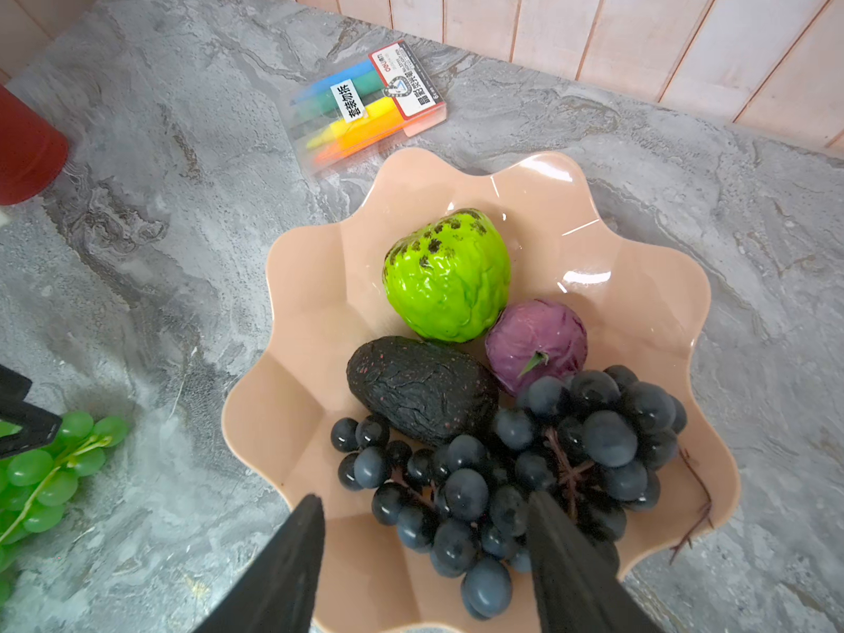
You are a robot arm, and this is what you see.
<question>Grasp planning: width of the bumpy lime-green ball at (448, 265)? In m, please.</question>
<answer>0.070m.</answer>
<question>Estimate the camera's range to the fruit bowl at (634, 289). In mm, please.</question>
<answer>203mm.</answer>
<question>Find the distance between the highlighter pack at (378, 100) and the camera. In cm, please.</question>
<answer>31.5cm.</answer>
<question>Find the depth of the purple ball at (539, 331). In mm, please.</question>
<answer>187mm.</answer>
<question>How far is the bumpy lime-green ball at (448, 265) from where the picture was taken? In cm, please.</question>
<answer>18.3cm.</answer>
